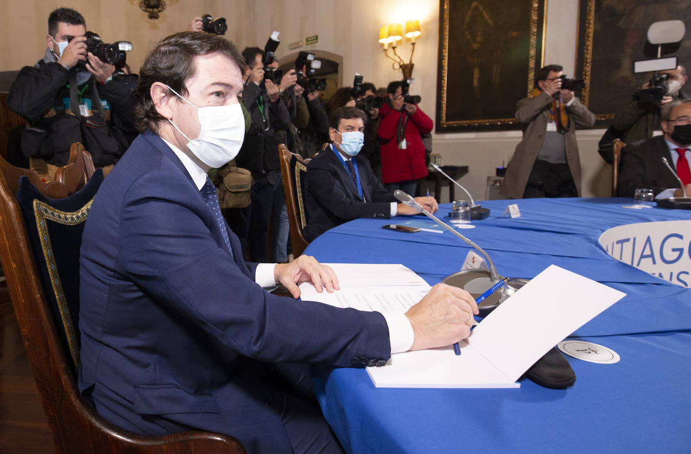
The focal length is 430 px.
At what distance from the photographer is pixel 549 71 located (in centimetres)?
374

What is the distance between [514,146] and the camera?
5.19m

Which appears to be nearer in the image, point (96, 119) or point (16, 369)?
point (16, 369)

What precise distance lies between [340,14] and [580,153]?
381 cm

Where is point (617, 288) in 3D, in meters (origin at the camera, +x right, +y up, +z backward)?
(0.63, -0.14, -1.01)

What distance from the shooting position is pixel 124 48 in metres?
2.26

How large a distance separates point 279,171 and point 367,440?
3.15 metres

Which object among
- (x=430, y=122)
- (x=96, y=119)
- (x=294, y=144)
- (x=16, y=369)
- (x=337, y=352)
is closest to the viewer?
(x=337, y=352)

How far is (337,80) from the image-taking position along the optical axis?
6.55 m

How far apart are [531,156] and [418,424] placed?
152 inches

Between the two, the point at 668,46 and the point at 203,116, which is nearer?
the point at 203,116

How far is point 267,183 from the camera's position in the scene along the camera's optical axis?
356cm

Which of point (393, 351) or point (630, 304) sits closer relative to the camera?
point (393, 351)

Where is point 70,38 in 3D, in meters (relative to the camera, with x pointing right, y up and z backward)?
(-1.47, 1.01, -2.31)

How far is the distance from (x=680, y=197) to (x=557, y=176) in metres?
1.68

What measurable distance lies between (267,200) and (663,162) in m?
2.81

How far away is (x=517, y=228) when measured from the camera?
1750 millimetres

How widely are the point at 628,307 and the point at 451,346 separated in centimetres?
44

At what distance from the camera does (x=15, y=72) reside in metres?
4.81

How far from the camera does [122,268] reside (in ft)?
2.35

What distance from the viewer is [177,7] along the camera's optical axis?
668cm

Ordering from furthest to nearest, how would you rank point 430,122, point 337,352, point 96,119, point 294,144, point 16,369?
point 430,122 → point 294,144 → point 96,119 → point 16,369 → point 337,352

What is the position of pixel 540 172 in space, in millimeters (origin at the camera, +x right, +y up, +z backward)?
(1750, 486, -3907)
